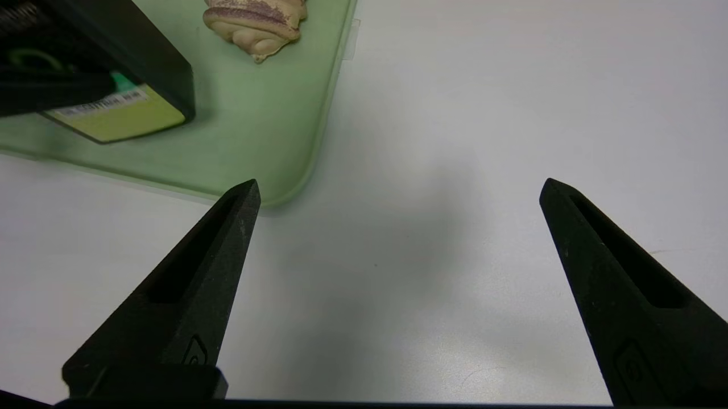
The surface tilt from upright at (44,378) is 90 degrees.
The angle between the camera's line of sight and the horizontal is 78 degrees.
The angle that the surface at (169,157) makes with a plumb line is 90 degrees.
